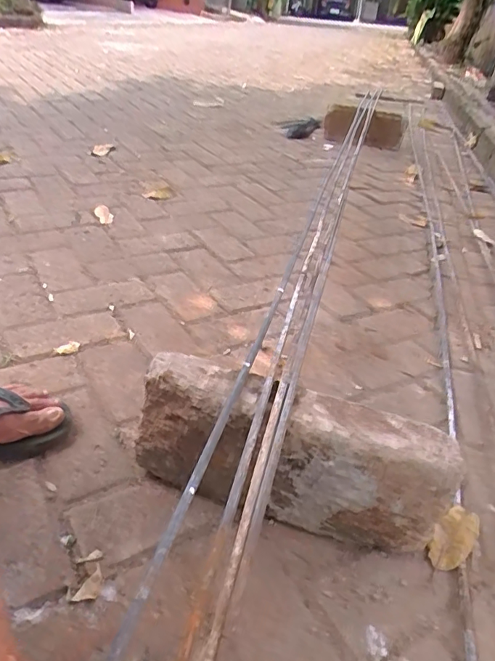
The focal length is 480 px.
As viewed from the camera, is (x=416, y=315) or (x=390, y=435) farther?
(x=416, y=315)

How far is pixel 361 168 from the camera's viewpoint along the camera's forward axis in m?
1.948

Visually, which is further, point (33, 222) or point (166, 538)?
point (33, 222)

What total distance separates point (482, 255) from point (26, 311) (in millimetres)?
1181

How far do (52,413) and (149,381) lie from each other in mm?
190

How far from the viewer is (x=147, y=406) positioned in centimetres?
61.2

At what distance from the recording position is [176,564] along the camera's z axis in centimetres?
56.3

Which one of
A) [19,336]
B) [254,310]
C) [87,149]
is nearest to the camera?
[19,336]

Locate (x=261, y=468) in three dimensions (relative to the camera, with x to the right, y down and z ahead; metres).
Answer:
(0.014, 0.138, 0.481)

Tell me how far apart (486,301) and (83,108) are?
1809 millimetres

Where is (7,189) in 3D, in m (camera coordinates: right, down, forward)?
(-0.671, -0.393, 1.351)

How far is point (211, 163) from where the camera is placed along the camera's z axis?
1.750 metres

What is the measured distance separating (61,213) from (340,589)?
1.113m

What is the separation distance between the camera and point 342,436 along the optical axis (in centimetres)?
54.4

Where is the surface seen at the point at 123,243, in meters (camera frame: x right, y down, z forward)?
(-0.311, -0.218, 1.214)

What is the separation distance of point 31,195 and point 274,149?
994mm

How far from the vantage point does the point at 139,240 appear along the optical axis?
122.9cm

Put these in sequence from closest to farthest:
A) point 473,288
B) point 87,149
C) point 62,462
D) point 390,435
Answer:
point 390,435 < point 62,462 < point 473,288 < point 87,149

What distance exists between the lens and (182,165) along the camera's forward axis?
170.6 cm

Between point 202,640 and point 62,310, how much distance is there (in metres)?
0.656

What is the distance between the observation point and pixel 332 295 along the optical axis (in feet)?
3.682

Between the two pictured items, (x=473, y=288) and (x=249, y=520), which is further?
(x=473, y=288)

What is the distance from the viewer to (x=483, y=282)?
123.1cm
